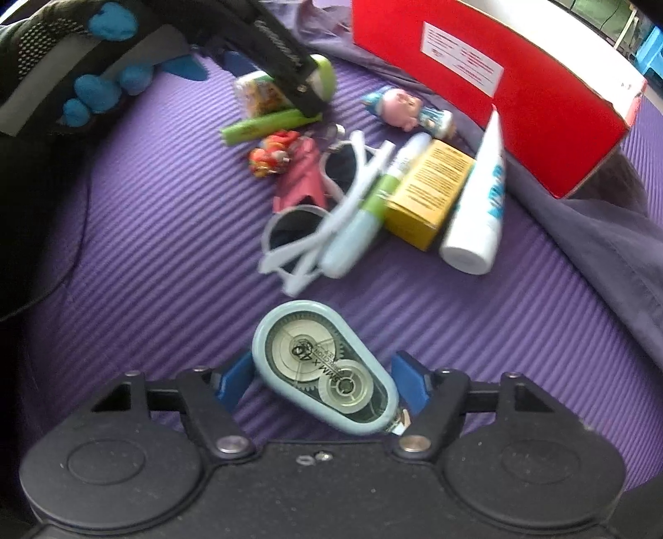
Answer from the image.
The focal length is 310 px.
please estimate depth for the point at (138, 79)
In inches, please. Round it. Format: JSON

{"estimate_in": 5}

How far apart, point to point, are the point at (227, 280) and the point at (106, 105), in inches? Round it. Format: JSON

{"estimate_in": 5}

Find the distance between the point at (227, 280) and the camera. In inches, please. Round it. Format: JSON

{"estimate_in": 7}

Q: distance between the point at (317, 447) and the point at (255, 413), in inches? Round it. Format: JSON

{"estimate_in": 5}

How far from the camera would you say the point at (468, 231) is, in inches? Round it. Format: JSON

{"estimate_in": 6}

